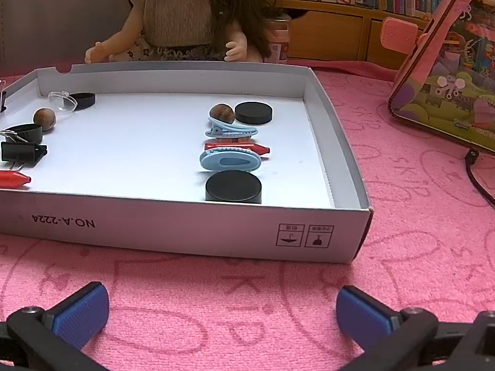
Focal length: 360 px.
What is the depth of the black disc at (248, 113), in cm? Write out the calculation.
Real span ~ 3.3 cm
Opposite edges: (234, 113), (272, 113)
Span in the image = 272 - 234 = 38 px
Depth = focal length * real span / span in the image = 360 * 3.3 / 38 = 31.3 cm
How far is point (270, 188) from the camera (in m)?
0.228
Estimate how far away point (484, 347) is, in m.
0.069
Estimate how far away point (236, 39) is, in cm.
36.0
